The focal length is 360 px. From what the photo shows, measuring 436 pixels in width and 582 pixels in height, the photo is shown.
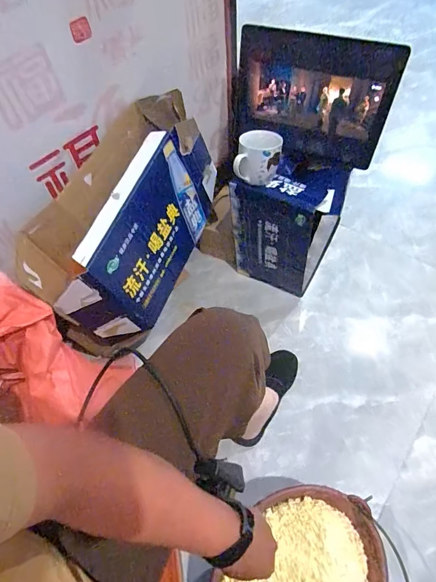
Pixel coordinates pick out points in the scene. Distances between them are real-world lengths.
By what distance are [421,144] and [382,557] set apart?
1350mm

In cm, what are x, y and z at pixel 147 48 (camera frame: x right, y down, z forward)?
(-12.4, -42.6, 63.6)

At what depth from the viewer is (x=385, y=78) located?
0.661 metres

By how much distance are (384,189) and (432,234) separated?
0.202 m

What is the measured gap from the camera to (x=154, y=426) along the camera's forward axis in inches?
14.94

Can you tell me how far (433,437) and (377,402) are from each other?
12.6 centimetres

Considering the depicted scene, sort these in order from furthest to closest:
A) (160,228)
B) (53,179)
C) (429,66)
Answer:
(429,66), (160,228), (53,179)

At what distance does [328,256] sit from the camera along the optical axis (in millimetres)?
1024

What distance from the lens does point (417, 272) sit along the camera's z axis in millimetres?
1001

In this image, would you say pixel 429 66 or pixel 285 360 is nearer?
pixel 285 360

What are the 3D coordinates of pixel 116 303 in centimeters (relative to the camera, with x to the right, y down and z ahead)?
(-19.0, 2.5, 67.0)

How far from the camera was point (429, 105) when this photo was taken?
1410 millimetres

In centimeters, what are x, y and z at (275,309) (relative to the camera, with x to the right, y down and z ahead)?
(15.8, 5.1, 98.6)

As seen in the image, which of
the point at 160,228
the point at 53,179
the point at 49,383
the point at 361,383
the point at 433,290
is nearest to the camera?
the point at 49,383

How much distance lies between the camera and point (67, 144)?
623 mm

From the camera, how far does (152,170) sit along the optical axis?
2.211 ft

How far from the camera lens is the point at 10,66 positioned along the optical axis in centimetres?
50.2

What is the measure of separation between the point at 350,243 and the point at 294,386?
47.3 cm

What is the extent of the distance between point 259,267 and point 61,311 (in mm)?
504

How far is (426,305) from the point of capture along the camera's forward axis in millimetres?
946

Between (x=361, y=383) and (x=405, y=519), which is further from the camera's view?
(x=361, y=383)

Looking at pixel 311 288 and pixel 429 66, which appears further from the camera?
pixel 429 66

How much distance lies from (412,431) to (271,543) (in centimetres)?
48.6
